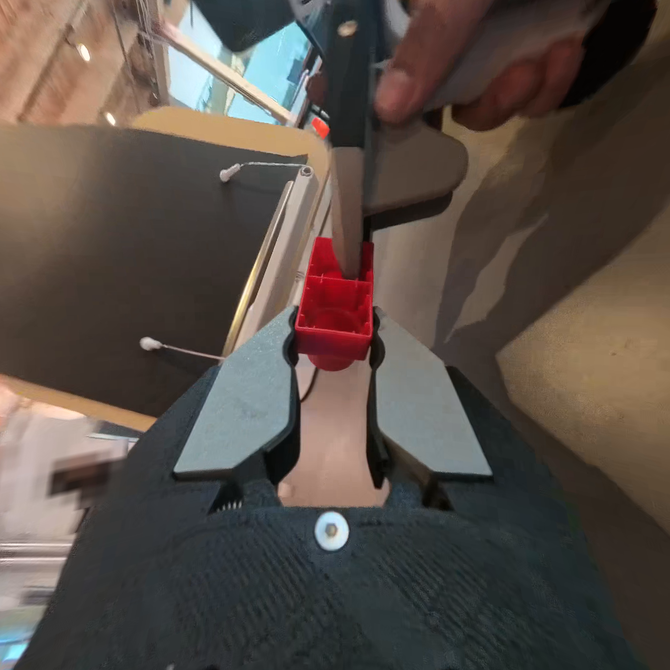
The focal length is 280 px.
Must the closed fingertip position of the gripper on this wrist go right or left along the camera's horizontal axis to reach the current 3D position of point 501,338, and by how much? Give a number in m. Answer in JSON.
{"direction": "right", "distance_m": 0.084}

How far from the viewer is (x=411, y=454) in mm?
67

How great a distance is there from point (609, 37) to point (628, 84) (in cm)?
3.0

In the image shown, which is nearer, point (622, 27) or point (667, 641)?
point (667, 641)

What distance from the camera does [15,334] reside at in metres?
0.254

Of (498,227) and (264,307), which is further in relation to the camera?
(264,307)

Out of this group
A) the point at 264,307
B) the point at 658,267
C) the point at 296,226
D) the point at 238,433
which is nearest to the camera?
the point at 238,433

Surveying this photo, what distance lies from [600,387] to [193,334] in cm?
26.6

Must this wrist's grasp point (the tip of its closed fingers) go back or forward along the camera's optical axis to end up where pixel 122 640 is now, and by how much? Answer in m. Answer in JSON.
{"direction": "back", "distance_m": 0.114}

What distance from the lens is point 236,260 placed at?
0.267 meters

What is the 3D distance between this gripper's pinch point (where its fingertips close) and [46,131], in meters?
0.454

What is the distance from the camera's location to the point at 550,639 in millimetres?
39

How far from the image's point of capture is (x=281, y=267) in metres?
0.246

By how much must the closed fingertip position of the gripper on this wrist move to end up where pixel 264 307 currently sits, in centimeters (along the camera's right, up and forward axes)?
(-5.9, 0.8, 8.2)

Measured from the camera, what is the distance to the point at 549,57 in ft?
0.382

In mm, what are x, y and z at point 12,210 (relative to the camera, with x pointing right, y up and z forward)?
(-349, 135, 304)

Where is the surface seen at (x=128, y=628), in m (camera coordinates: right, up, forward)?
(-0.029, -0.041, 0.040)

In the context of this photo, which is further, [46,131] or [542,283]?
[46,131]

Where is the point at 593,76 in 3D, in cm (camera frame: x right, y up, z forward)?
(11.2, 11.2, 12.2)

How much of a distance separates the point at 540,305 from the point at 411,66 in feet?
0.373

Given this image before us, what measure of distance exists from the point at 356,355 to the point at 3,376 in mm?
320

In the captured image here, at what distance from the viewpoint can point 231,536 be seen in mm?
49

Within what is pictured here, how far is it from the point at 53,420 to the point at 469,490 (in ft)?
22.597

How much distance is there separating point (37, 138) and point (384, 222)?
45.3cm

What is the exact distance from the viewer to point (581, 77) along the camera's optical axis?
0.122 m

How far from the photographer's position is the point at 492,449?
0.222 ft

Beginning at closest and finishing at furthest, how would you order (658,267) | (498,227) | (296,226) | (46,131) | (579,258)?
(658,267), (579,258), (498,227), (296,226), (46,131)
